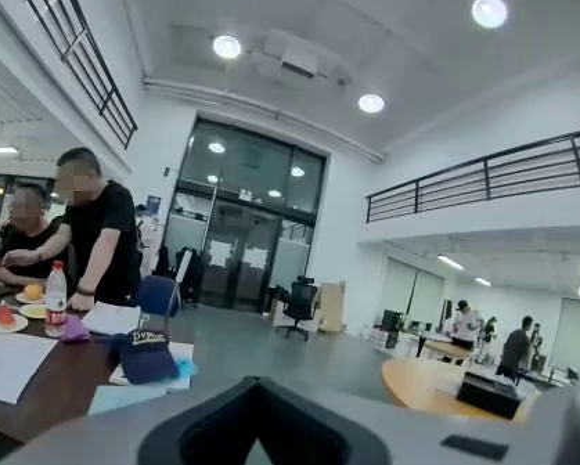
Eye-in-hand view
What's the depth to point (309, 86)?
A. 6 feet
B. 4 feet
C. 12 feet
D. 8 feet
C
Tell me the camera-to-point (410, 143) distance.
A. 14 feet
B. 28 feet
A
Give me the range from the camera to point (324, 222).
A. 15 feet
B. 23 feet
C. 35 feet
A
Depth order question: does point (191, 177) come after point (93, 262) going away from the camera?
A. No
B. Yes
B
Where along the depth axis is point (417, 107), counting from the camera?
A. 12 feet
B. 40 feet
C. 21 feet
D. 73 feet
A
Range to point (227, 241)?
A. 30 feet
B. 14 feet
B
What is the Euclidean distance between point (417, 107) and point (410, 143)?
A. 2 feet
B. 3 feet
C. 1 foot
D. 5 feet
B
